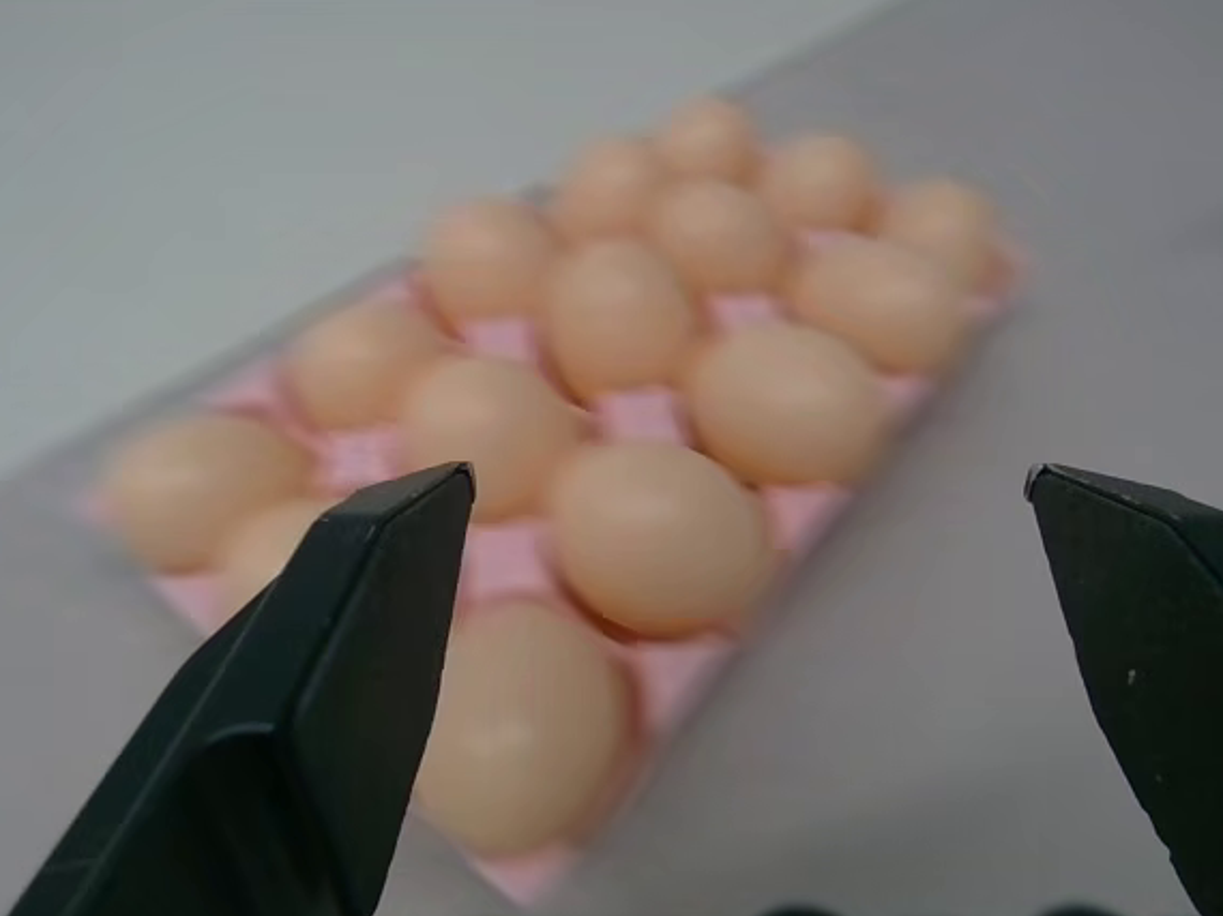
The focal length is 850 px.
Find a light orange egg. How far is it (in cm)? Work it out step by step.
Location: (179, 488)
Endpoints: (121, 538), (268, 426)
Span in pixels = sqrt((268 - 121)**2 + (538 - 426)**2) = 185 px
Physical span ~ 3.6 cm
Distance from the camera = focal length * physical span / span in pixels = 850 * 3.6 / 185 = 16.5 cm
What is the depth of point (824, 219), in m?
0.244
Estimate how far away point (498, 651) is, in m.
0.152
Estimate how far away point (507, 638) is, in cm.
15.4
